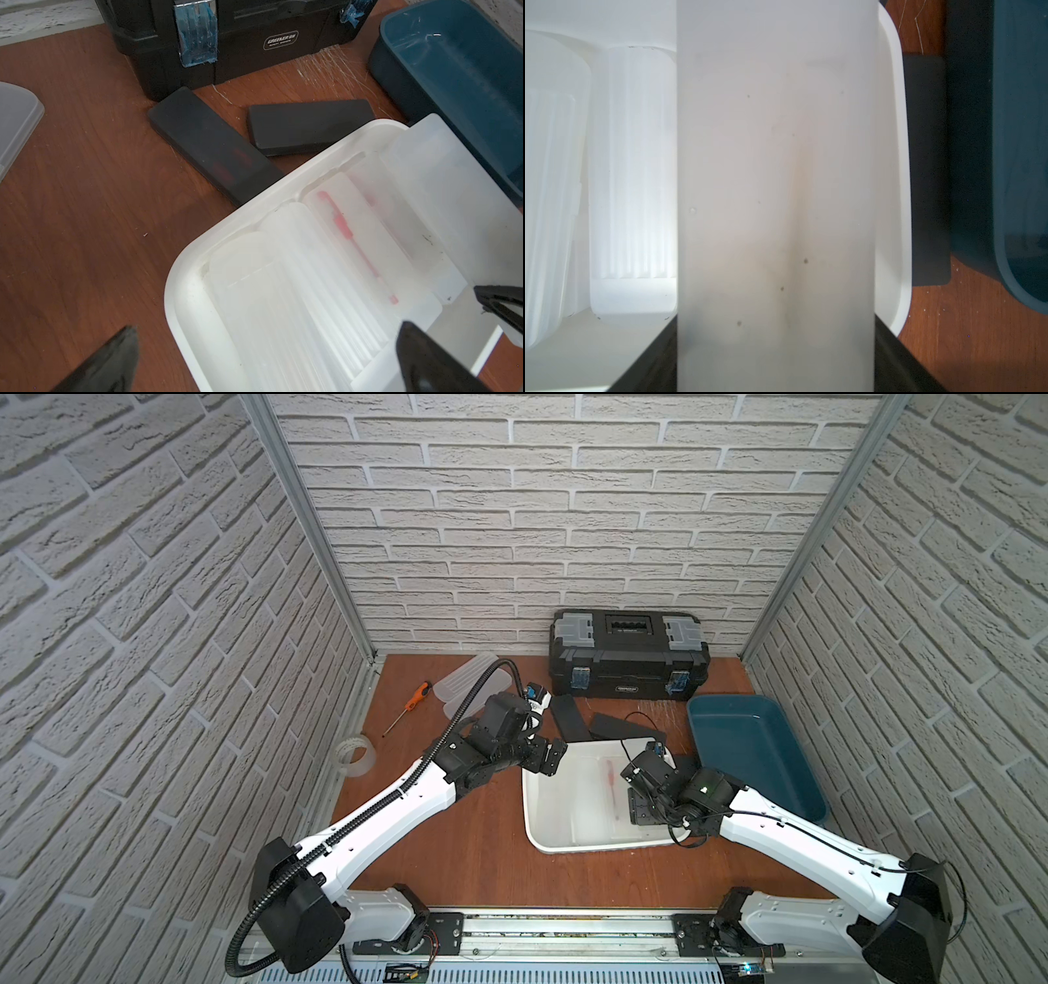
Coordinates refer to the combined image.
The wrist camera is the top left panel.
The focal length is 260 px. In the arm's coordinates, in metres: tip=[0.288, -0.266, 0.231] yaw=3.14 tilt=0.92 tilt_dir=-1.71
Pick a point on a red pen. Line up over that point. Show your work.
Red pen: pixel (342, 226)
Going straight down, the gripper lands at: (237, 321)
Error right in the picture ≈ 0.133 m
Error up in the picture ≈ 0.103 m
Picture right, in the arm's axes = (cos(yaw), sin(yaw)) = (cos(3.14), sin(3.14)) = (-1.000, 0.002)
Picture up, in the arm's axes = (-sin(yaw), cos(yaw)) = (-0.002, -1.000)
Move = error right × picture right + error up × picture up = 0.133 × (-1.000, 0.002) + 0.103 × (-0.002, -1.000) = (-0.133, -0.103) m
New position = tip + move = (0.288, -0.266) + (-0.133, -0.103) = (0.155, -0.369) m
Distance to move = √((-0.133)² + (-0.103)²) = 0.168 m
Lined up before moving (within 0.02 m)? 0.168 ≥ 0.02, so no
